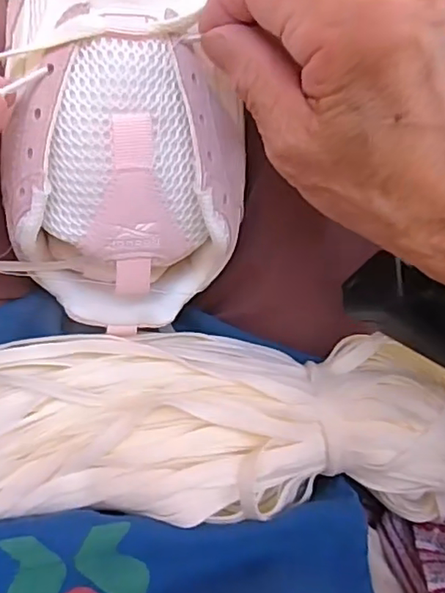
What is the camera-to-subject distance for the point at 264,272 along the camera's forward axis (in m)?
0.30

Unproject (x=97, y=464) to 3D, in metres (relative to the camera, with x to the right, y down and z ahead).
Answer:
(-0.061, 0.078, 0.257)

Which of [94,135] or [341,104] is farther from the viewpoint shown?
[94,135]

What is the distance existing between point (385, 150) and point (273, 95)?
4.3 centimetres

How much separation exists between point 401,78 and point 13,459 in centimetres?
22.5

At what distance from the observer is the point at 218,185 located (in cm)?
23.1

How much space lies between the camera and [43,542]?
0.24 meters

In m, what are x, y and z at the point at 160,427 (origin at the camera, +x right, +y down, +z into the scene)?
(-0.031, 0.060, 0.258)

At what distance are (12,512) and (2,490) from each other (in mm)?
12

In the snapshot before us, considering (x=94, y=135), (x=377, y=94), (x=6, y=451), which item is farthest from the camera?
(x=6, y=451)

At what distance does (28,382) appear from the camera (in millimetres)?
262

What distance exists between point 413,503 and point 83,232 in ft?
0.73

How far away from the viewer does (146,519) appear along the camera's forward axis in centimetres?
25.5

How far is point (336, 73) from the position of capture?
170 millimetres

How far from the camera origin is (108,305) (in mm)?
273

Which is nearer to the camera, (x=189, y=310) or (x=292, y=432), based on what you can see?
(x=292, y=432)

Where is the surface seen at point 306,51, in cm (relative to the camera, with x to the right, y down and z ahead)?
(2.4, -7.4, 17.4)

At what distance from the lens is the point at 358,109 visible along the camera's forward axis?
0.17 metres

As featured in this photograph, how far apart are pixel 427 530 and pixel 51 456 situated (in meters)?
0.20

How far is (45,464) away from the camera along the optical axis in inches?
10.23

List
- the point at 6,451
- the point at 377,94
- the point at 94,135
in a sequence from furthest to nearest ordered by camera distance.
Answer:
the point at 6,451 > the point at 94,135 > the point at 377,94

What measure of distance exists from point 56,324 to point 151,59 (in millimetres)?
152

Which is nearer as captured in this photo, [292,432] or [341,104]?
[341,104]
